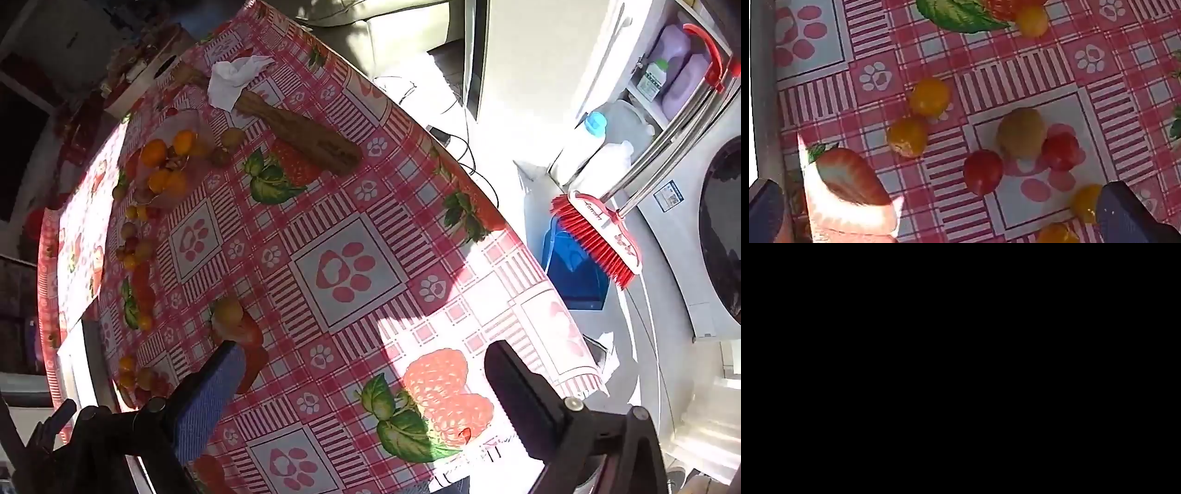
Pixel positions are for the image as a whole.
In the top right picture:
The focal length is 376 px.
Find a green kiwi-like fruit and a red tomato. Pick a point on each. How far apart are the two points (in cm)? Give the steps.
Green kiwi-like fruit: pixel (1023, 132), depth ≈ 18.1 cm
Red tomato: pixel (983, 171), depth ≈ 18.1 cm
Difference in the image plane ≈ 2.8 cm
Depth difference = 18.1 - 18.1 = 0.0 cm
Distance = √(difference in the image plane² + depth difference²) = √(2.8² + 0.0²) = 2.8 cm
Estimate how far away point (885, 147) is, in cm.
20.5
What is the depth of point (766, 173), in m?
0.179
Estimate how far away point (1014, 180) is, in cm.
19.4
